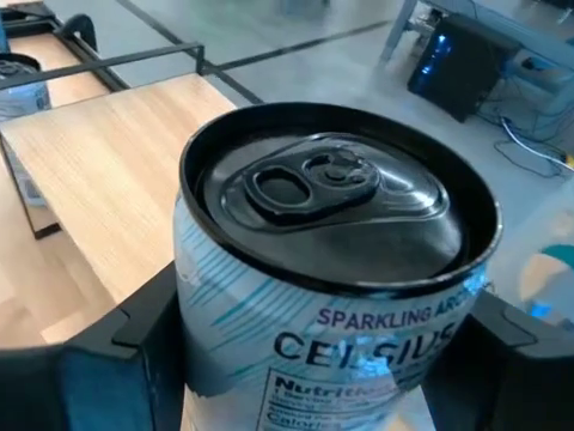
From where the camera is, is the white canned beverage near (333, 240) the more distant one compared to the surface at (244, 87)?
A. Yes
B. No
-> B
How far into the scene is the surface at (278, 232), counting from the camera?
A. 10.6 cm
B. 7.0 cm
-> B
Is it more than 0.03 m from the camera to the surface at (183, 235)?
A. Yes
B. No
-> A
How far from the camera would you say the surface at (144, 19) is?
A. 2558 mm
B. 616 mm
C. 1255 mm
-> A
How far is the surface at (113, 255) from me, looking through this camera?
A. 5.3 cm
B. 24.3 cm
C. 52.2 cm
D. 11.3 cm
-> B
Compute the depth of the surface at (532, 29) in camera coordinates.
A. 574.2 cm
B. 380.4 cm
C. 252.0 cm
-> C
